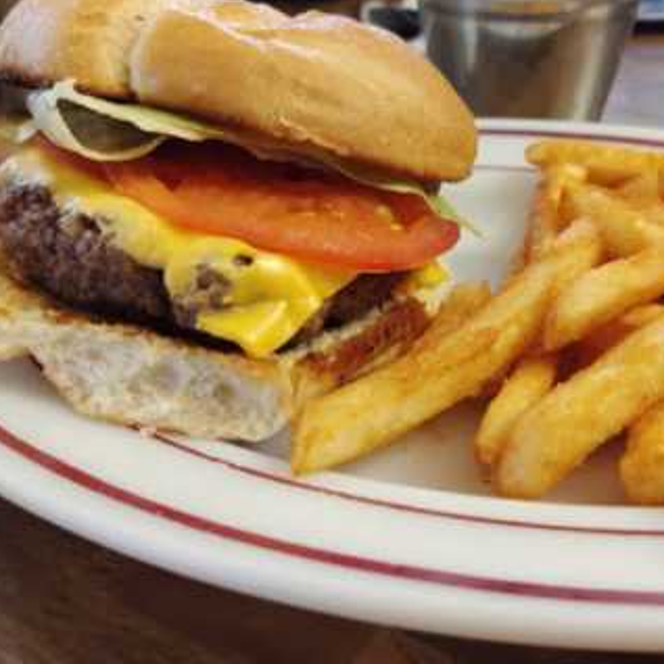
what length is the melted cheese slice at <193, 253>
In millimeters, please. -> About 101 millimeters.
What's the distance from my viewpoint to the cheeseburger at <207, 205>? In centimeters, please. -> About 33.2 centimeters.
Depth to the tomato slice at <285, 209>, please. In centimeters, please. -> About 33.5 centimeters.
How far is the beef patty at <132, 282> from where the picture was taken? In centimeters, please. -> About 33.5 centimeters.
